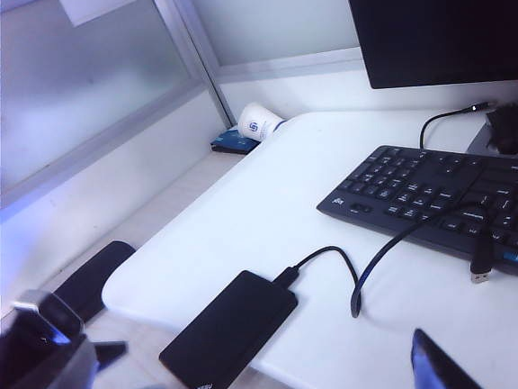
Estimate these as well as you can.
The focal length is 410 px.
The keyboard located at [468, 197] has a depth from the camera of 39.7 centimeters.
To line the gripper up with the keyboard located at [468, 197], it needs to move 17.3 centimeters to the right.
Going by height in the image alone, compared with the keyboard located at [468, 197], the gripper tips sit lower.
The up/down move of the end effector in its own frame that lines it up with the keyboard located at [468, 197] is 14.2 centimeters down.
